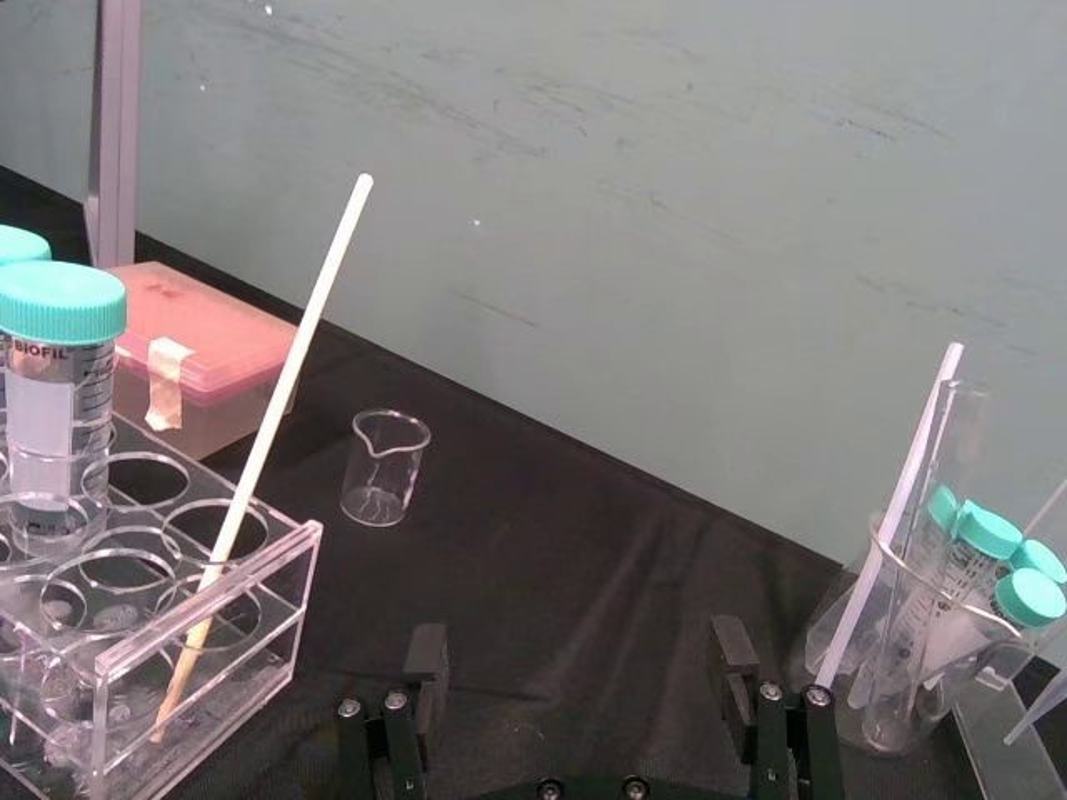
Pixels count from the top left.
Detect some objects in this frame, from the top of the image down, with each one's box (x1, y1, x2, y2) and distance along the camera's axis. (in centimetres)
pink lidded plastic box: [112, 262, 295, 458], 31.4 cm
glass test tube: [0, 262, 125, 555], 18.8 cm
glass test tube: [869, 382, 989, 687], 29.1 cm
small glass beaker: [340, 408, 430, 527], 34.9 cm
small glass beaker: [790, 515, 1032, 755], 31.1 cm

